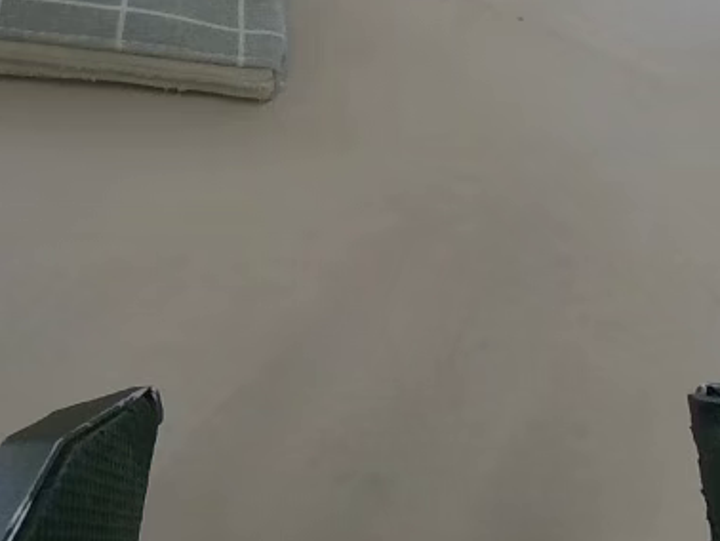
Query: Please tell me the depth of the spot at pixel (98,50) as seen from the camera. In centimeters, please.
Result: The camera is 26.9 cm from the spot at pixel (98,50).
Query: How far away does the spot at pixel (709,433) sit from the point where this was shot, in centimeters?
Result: It's roughly 9.5 cm from the lens.
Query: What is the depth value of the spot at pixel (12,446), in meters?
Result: About 0.074 m from the camera.
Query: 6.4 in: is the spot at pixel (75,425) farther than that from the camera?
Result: no
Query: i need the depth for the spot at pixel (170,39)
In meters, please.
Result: Roughly 0.276 m from the viewpoint.
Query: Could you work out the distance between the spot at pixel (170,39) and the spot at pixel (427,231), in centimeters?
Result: Around 12.0 cm, point to point.
